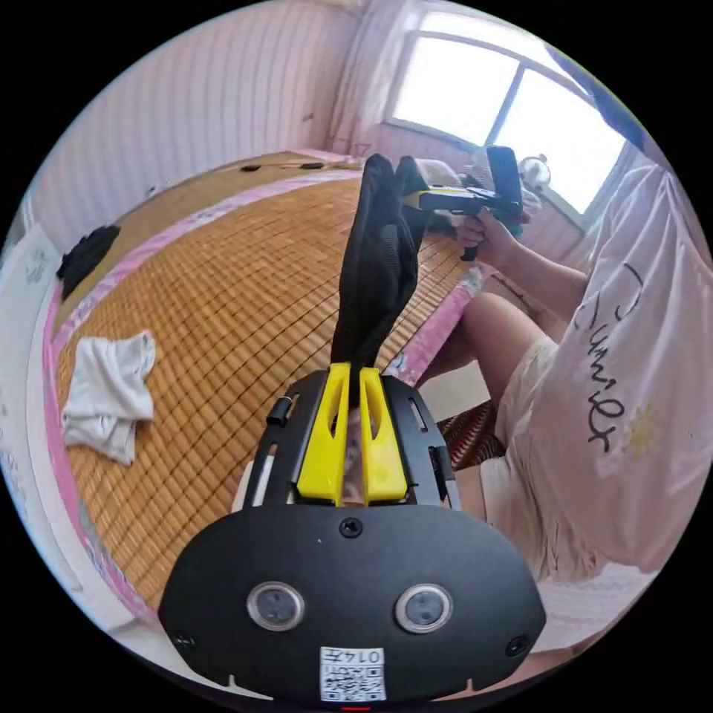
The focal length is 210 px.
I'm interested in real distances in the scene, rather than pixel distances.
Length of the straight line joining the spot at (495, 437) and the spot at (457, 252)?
~81.8 cm.
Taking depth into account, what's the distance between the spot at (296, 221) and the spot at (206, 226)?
~42.3 cm.
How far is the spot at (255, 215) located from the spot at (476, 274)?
~103.7 cm.
